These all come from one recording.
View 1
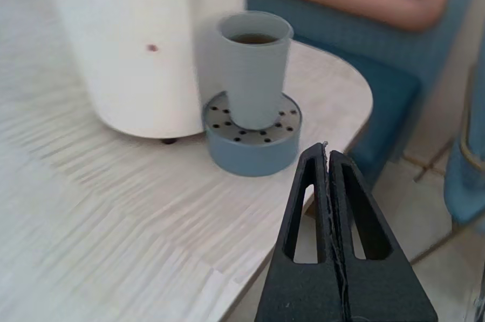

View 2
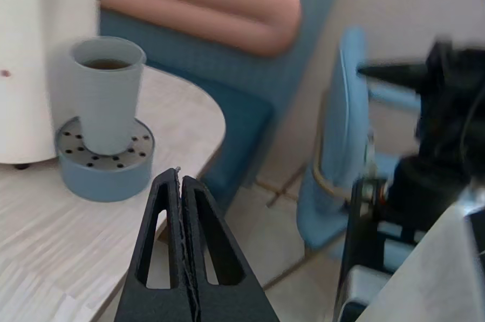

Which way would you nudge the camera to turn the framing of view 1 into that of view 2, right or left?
Right.

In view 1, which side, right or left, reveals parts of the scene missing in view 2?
Left.

